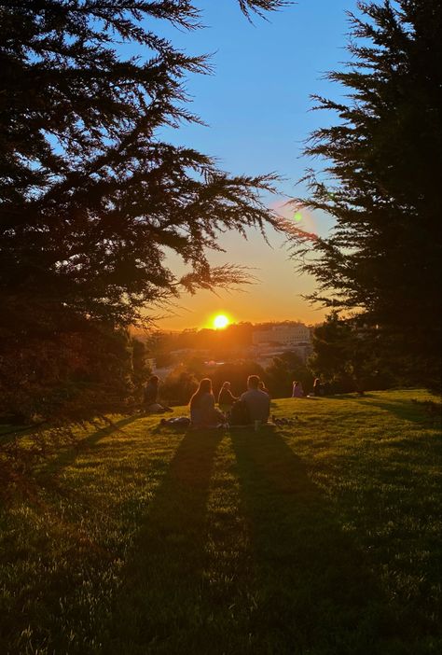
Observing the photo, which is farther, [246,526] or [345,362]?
[345,362]

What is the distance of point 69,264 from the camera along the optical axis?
3238mm

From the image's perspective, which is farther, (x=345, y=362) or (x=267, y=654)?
(x=345, y=362)

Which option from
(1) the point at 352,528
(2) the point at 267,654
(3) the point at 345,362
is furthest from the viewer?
(3) the point at 345,362

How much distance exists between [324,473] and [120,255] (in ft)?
19.2

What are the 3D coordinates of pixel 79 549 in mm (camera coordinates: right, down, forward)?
(-1489, 2335, 4734)

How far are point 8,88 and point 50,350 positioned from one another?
1.76 m

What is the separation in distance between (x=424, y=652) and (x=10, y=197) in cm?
440

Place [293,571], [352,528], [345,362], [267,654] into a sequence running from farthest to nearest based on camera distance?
[345,362], [352,528], [293,571], [267,654]

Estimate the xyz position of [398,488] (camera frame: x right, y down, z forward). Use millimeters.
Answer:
(2667, 2415, 6742)

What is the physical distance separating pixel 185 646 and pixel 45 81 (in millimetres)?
3928

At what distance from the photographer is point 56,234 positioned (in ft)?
10.5

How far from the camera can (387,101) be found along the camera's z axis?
16.2ft

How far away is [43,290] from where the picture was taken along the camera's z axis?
3.10 metres

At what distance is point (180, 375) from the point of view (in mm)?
44656

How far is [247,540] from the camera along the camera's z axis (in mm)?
4859

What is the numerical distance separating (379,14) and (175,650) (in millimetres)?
6322

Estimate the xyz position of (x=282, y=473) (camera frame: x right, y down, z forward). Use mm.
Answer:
(1049, 2507, 7715)

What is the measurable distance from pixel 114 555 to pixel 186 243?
327cm

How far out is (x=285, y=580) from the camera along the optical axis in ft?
13.3

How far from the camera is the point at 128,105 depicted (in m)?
3.26

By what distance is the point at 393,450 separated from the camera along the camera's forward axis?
9516 millimetres

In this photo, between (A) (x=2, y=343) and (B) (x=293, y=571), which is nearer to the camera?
(A) (x=2, y=343)
